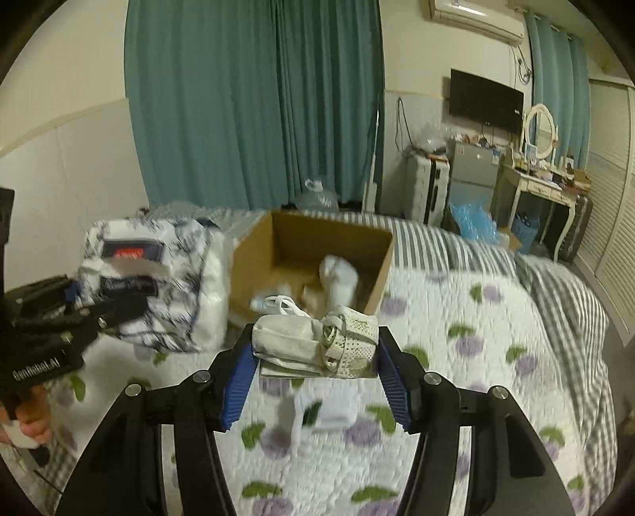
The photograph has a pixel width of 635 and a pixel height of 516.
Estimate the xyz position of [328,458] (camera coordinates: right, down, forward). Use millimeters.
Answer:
(13, 227, 223)

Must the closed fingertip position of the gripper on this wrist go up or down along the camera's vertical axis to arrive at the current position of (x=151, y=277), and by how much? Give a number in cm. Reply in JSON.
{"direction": "up", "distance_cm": 3.0}

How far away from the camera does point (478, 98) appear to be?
1.316m

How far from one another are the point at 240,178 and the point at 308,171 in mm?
873

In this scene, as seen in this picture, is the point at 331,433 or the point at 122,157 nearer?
the point at 331,433

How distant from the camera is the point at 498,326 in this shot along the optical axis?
31.8cm

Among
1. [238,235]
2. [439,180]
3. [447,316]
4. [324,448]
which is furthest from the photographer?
[439,180]

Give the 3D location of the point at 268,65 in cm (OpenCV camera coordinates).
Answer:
(-39.7, -164.3, 147.7)

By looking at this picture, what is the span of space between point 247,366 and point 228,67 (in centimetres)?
169.4

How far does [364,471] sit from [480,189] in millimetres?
1939

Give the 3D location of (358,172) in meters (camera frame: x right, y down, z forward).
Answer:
(0.383, -0.874, 2.135)

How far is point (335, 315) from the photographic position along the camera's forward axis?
0.343 ft

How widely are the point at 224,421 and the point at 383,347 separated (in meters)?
0.067

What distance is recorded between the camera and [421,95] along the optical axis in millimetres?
1523

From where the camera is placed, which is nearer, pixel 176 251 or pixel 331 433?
pixel 176 251

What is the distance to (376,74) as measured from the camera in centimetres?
156.4

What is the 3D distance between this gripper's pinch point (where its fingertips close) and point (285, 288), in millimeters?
283

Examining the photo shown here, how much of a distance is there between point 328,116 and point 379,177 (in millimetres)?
722

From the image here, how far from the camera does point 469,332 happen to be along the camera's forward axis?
0.325 m

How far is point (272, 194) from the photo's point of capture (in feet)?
6.617

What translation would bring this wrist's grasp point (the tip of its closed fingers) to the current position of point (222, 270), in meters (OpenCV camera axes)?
(-0.062, -0.034, 0.020)

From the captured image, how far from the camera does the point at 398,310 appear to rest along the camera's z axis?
1.254ft

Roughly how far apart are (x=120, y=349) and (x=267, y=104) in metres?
1.979

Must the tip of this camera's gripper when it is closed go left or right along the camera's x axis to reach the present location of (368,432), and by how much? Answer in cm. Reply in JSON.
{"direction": "right", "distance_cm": 6.0}

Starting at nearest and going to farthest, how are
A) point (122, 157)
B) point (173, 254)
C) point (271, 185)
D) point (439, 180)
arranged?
point (173, 254)
point (122, 157)
point (439, 180)
point (271, 185)

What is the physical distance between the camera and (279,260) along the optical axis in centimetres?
48.0
